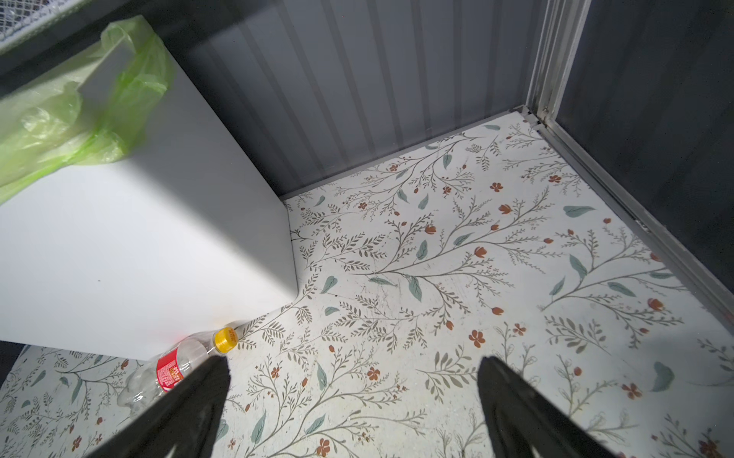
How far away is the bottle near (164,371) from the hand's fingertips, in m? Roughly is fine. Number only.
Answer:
0.37
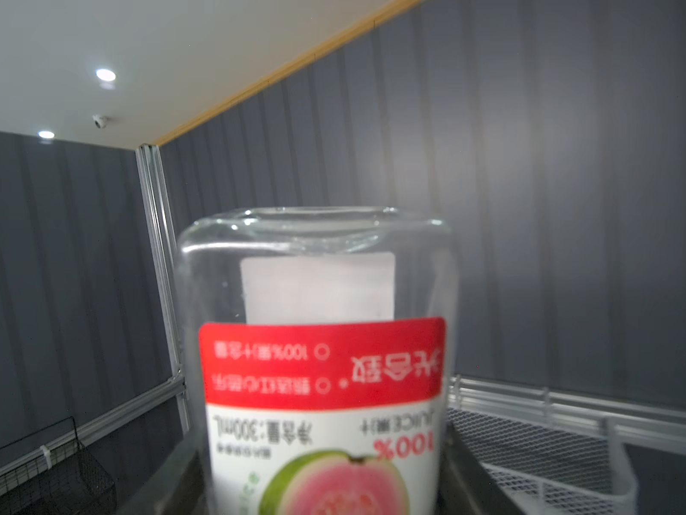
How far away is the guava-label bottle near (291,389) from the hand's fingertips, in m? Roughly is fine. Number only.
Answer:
0.05
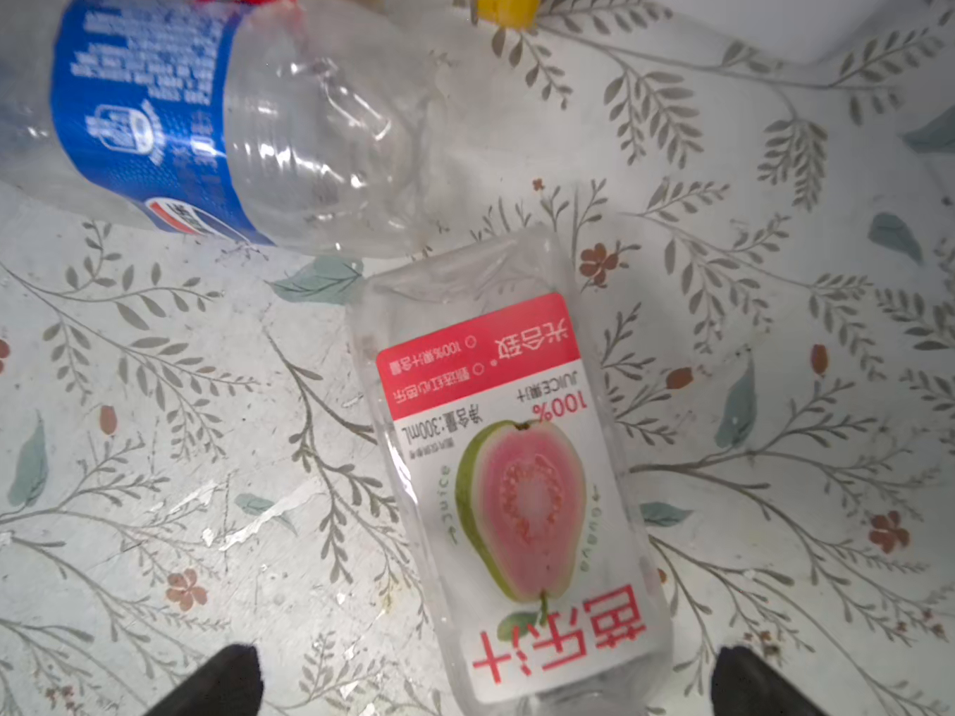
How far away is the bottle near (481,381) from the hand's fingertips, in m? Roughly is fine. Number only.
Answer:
0.06
